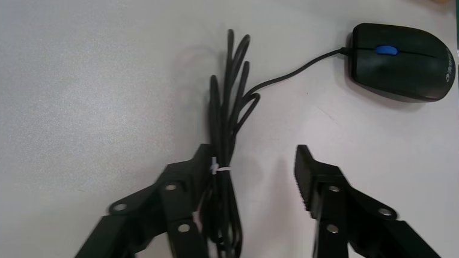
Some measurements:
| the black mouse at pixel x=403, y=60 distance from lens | 204 millimetres |
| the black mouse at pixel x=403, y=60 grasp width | 55 millimetres |
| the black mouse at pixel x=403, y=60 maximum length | 90 millimetres |
